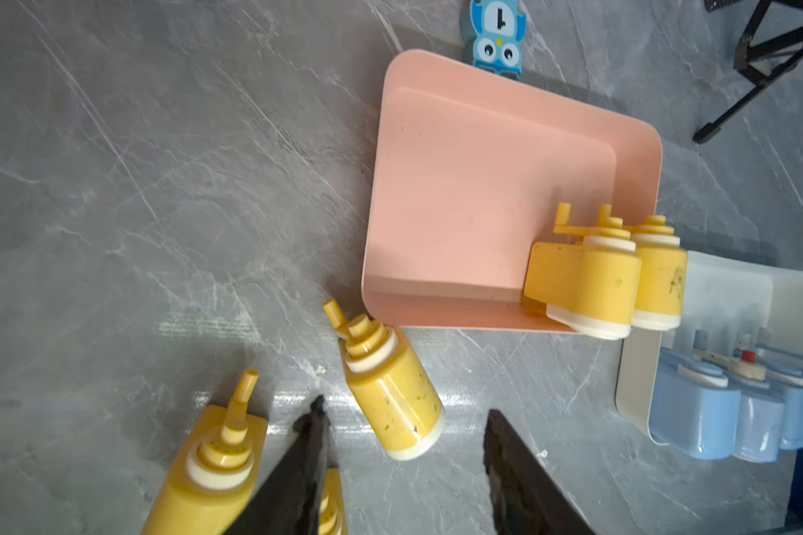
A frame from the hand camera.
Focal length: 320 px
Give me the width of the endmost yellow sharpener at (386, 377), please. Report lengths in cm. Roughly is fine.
4
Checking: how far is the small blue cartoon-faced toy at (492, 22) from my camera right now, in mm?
262
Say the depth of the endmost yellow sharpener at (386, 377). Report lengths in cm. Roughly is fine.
18
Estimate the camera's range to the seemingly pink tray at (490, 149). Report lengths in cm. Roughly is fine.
29
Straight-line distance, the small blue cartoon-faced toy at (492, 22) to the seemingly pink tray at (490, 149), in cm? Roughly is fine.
10
